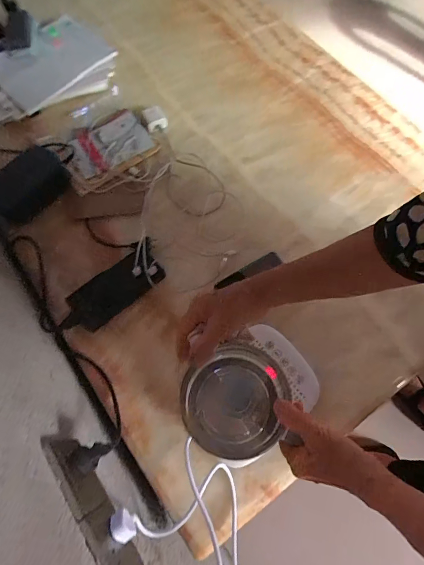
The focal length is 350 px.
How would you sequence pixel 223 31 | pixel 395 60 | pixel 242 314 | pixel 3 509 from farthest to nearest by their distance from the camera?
pixel 395 60 → pixel 223 31 → pixel 242 314 → pixel 3 509

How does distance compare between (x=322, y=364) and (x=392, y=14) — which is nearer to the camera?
(x=322, y=364)

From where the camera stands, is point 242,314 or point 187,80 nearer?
point 242,314

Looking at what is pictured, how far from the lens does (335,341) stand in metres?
0.632

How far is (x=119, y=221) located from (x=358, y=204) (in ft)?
1.586

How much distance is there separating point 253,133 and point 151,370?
556 mm

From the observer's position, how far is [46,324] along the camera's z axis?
647mm

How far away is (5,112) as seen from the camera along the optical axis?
0.794m

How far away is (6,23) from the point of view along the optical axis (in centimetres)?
87.7

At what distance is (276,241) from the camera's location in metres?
0.681

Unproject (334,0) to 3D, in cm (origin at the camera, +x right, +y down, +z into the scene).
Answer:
(54.2, -125.3, 155.2)

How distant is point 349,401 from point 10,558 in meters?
0.533

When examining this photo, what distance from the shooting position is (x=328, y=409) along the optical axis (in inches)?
24.38

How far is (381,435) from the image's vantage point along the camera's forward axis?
126.0 centimetres

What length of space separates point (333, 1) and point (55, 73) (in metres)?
1.377

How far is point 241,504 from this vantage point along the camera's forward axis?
0.529 metres

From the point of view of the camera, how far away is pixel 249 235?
26.98 inches

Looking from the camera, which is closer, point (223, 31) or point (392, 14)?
point (223, 31)

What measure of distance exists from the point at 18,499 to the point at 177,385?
33.7 centimetres

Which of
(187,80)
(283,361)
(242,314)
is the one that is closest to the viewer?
(242,314)

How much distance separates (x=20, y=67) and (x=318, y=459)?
97.2cm

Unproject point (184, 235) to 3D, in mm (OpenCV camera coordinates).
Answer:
(-53, -91, 682)

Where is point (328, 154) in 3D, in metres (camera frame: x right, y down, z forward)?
(0.254, -0.279, 0.763)
